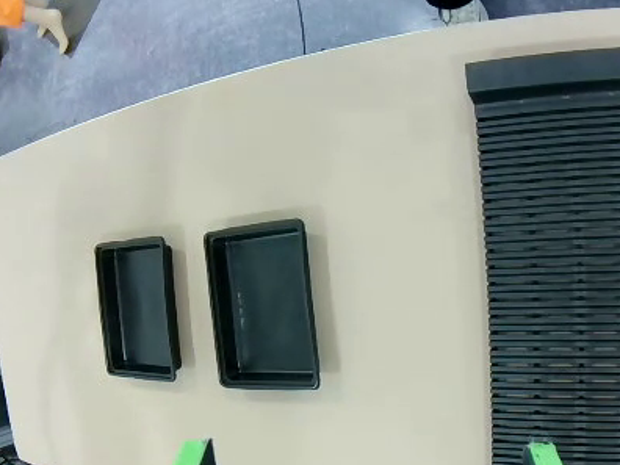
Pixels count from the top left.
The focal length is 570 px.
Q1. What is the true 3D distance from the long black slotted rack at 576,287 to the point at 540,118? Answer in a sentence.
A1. The distance of the long black slotted rack at 576,287 from the point at 540,118 is about 16.2 centimetres.

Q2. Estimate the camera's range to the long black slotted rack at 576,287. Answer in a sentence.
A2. The camera sees the long black slotted rack at 576,287 at a depth of 47.5 centimetres.

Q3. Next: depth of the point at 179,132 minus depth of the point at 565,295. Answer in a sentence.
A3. In this image, the point at 179,132 is behind the point at 565,295 by roughly 24.8 centimetres.

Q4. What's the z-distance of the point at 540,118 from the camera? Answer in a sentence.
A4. The distance between the lens and the point at 540,118 is 48.8 centimetres.

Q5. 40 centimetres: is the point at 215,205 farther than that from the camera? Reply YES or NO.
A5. YES

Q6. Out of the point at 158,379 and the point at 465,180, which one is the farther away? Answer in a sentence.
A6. Between the point at 158,379 and the point at 465,180, the one lying at greater depth is the point at 158,379.

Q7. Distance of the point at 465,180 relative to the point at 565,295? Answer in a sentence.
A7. Measured in 3D, the distance from the point at 565,295 to the point at 465,180 is 15.2 centimetres.

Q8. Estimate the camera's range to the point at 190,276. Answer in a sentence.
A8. Seen from the camera, the point at 190,276 lies at a depth of 72.3 centimetres.

